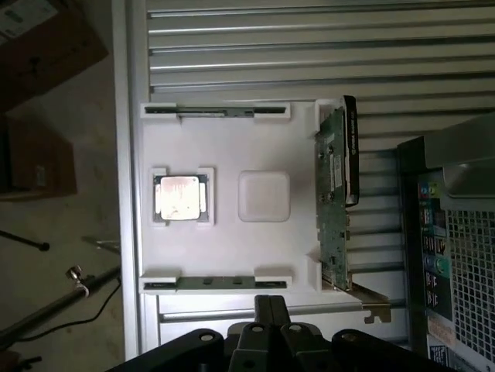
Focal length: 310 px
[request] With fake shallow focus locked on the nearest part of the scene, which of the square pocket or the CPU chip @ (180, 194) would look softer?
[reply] the CPU chip
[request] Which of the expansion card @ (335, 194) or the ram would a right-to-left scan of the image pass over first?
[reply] the expansion card
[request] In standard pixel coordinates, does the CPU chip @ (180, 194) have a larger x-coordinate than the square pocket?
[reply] no
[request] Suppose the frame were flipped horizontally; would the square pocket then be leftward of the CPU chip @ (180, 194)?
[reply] yes
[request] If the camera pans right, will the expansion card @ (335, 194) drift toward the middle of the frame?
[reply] yes
